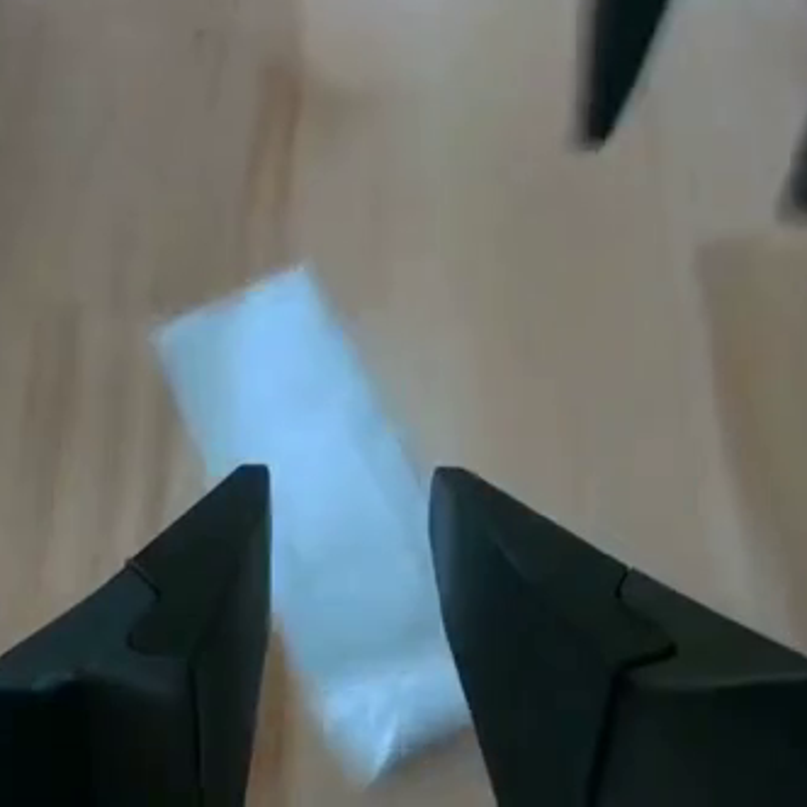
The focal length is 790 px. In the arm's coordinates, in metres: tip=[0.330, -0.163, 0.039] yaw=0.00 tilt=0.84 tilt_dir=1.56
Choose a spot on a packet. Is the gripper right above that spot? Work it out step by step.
Packet: at (309, 516)
Where the gripper would land: (352, 556)
Gap right in the image ~ -0.007 m
Gap up in the image ~ 0.006 m
Image right, in the arm's axes = (cos(yaw), sin(yaw)) = (cos(0.00), sin(0.00)) = (1.000, 0.000)
Image up, in the arm's axes = (-sin(yaw), cos(yaw)) = (0.000, 1.000)
Move = gap right * image right + gap up * image up = -0.007 * (1.000, 0.000) + 0.006 * (0.000, 1.000) = (-0.007, 0.006) m
New position = tip + move = (0.330, -0.163) + (-0.007, 0.006) = (0.323, -0.157) m
Length of the move = sqrt((-0.007)**2 + 0.006**2) = 0.009 m
Lined up (within 0.02 m)? 0.009 < 0.02, so yes
